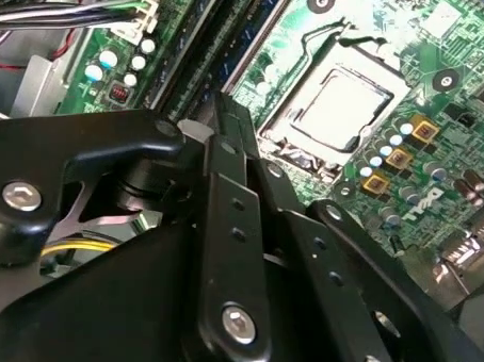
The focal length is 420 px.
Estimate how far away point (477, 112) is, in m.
0.208
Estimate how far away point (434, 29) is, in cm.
18.6
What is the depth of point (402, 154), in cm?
21.3
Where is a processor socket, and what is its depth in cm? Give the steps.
Pixel: (349, 89)
Endpoints: (303, 152), (374, 57)
Apparent size = √((374 − 303)² + (152 − 57)²) = 119 px
Actual size ≈ 5.6 cm
Depth = focal length × actual size / apparent size = 420 × 5.6 / 119 = 19.8 cm
